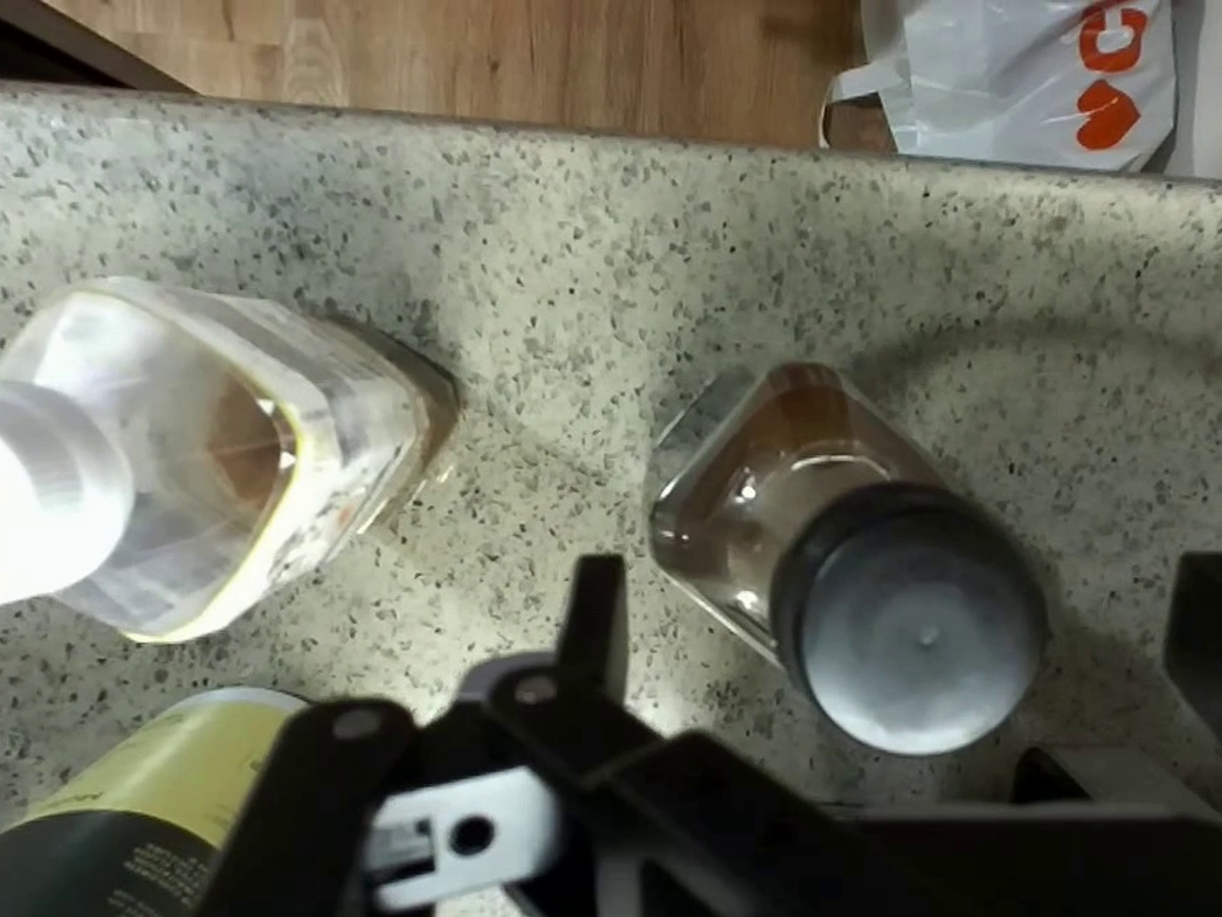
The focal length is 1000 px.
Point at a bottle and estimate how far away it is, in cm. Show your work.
Location: (191, 433)
Edges: (124, 632), (158, 287)
Span in the image = √((158 − 124)² + (632 − 287)²) = 347 px
Actual span ≈ 6.3 cm
Depth = focal length × actual span ÷ span in the image = 1000 × 6.3 ÷ 347 = 18.2 cm
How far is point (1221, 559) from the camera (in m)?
0.153
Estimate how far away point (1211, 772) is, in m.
0.393
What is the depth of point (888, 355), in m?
0.359
